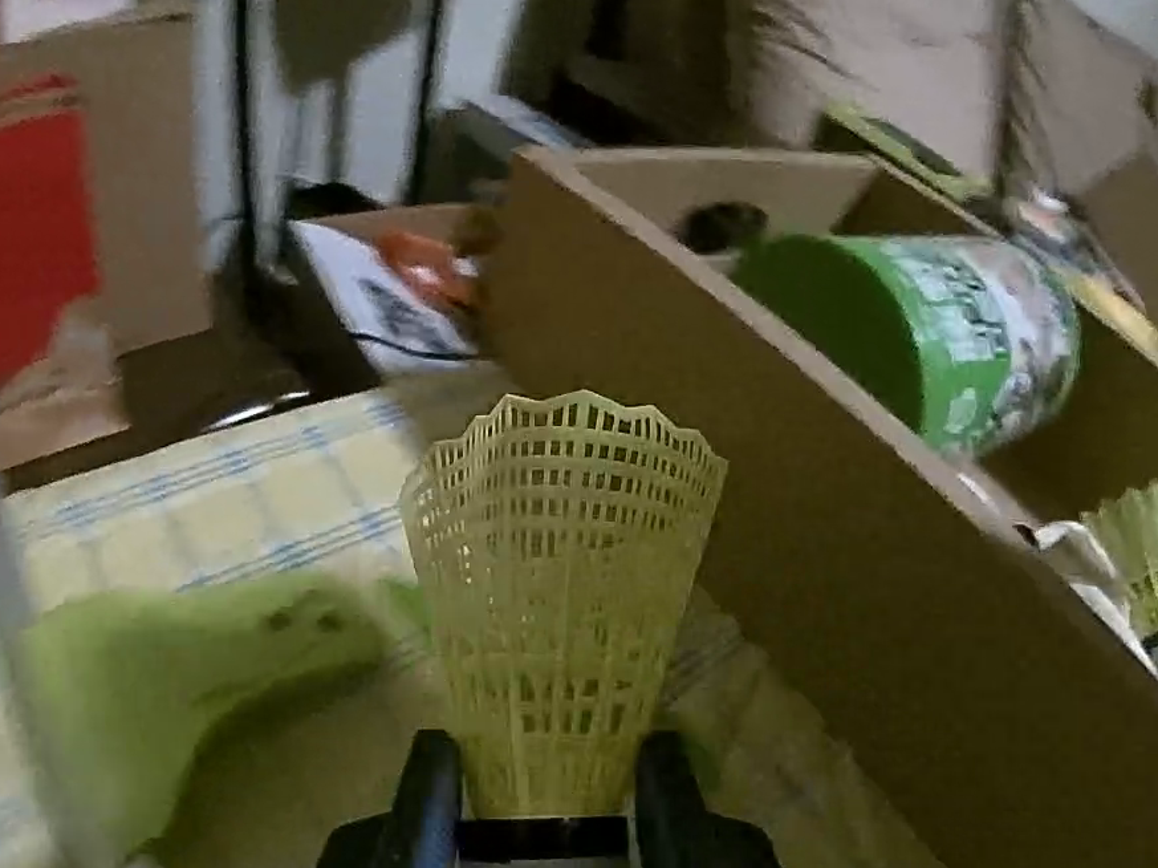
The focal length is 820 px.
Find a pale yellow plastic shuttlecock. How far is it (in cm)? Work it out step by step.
Location: (553, 527)
Edges: (417, 568), (673, 643)
Size in pixels = √((673 - 417)² + (643 - 568)²) = 267 px
Physical size ≈ 4.1 cm
Depth = focal length × physical size / size in pixels = 820 × 4.1 / 267 = 12.6 cm
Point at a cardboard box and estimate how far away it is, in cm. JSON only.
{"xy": [1106, 827], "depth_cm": 15.8}
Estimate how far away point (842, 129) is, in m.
0.545
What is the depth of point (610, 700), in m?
0.117
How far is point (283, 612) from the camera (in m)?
0.211
